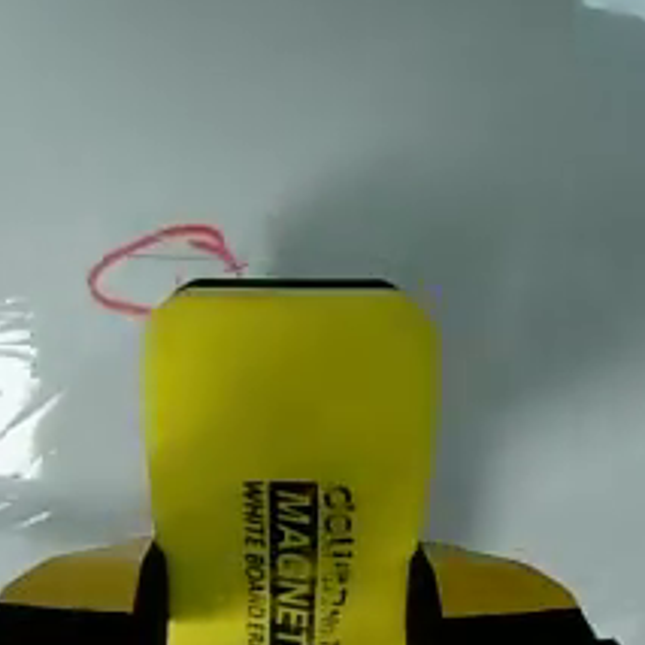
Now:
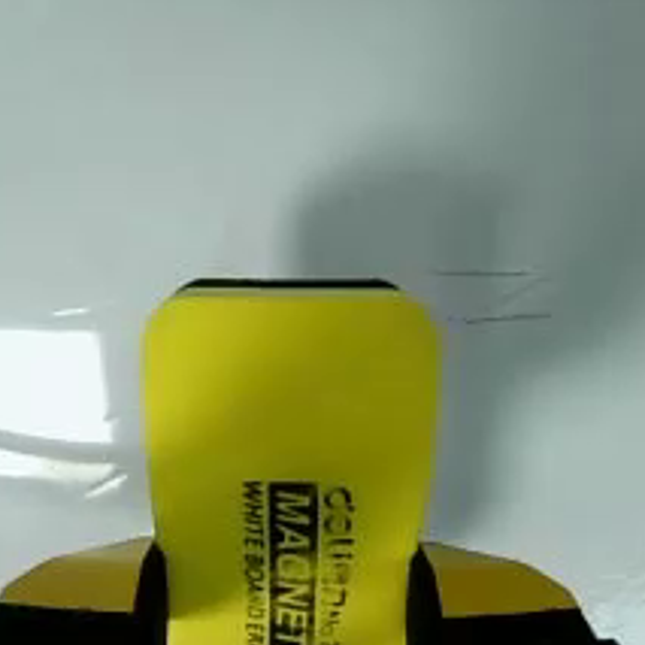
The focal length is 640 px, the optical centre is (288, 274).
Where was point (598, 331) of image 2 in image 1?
hidden
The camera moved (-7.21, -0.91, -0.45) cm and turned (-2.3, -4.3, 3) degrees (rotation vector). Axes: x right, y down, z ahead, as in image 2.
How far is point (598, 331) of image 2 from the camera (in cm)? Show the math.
In image 1: hidden, so can't triangulate
Depth by eye ≈ 16.8 cm
